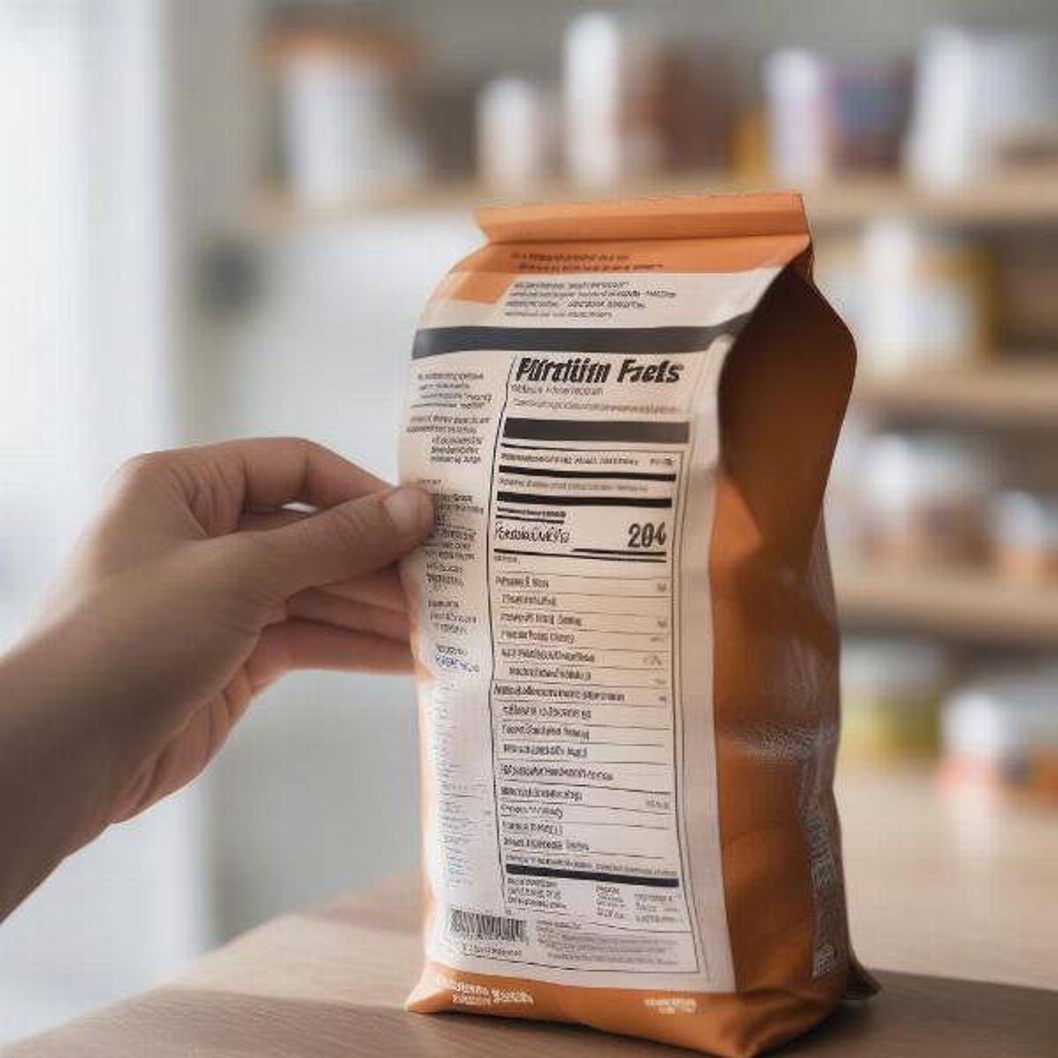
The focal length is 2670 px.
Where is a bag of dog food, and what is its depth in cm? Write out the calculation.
Pixel: (633, 625)
Edge pixels: (626, 201), (640, 1034)
Size in pixels = sqrt((640 - 626)**2 + (1034 - 201)**2) = 833 px
Real size ~ 26.0 cm
Distance from the camera = focal length * real size / size in pixels = 2670 * 26.0 / 833 = 83.3 cm
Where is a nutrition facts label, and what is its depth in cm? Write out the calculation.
Pixel: (556, 662)
Edge pixels: (545, 355), (566, 979)
Size in pixels = sqrt((566 - 545)**2 + (979 - 355)**2) = 624 px
Real size ~ 19.5 cm
Distance from the camera = focal length * real size / size in pixels = 2670 * 19.5 / 624 = 83.4 cm
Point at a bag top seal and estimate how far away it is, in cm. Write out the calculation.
Pixel: (646, 217)
Edge pixels: (480, 224), (801, 214)
Size in pixels = sqrt((801 - 480)**2 + (224 - 214)**2) = 321 px
Real size ~ 10.3 cm
Distance from the camera = focal length * real size / size in pixels = 2670 * 10.3 / 321 = 85.7 cm
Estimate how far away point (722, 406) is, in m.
0.82
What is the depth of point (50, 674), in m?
0.80
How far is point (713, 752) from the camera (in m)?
0.82
